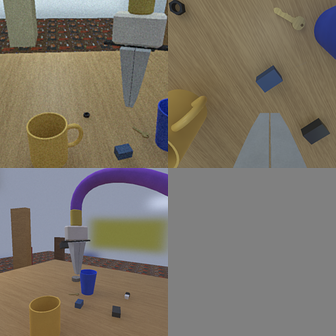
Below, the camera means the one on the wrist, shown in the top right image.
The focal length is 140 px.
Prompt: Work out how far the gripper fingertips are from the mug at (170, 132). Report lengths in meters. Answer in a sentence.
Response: The distance separating the mug at (170, 132) from the fingertips is 0.137 m.

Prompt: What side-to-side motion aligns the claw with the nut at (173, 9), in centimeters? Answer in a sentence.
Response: The lateral shift required before the jaws line up with the nut at (173, 9) is 12.9 cm left.

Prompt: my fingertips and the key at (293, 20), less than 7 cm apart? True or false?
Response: False.

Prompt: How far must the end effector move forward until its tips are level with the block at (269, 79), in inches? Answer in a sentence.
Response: The approach depth from the fingertips to the block at (269, 79) is about 4.3 in.

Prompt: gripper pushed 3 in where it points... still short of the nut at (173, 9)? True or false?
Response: True.

